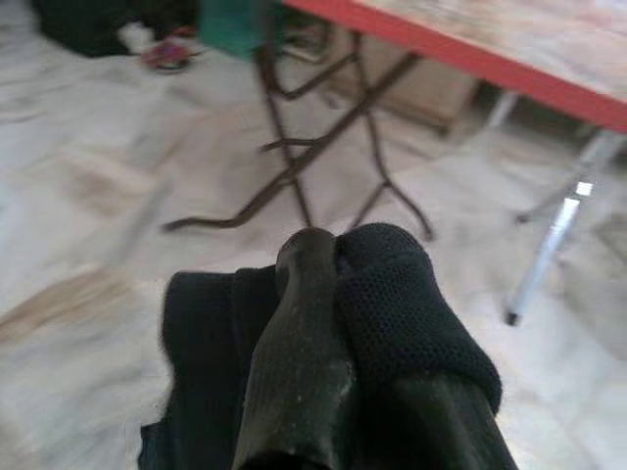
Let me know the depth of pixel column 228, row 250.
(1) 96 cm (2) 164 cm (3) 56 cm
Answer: (1)
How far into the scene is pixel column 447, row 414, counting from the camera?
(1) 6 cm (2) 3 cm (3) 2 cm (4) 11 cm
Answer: (1)
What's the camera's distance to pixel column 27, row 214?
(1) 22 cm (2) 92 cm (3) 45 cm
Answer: (2)
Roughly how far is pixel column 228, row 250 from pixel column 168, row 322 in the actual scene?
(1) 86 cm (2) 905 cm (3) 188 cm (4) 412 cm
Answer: (1)
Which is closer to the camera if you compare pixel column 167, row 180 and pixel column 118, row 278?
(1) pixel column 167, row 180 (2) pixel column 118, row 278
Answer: (2)
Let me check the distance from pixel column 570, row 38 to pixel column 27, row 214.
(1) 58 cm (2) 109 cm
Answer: (2)
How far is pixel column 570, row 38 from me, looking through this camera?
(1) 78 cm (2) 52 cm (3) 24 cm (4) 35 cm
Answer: (3)
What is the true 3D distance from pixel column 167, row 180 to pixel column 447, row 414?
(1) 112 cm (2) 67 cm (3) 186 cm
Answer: (1)
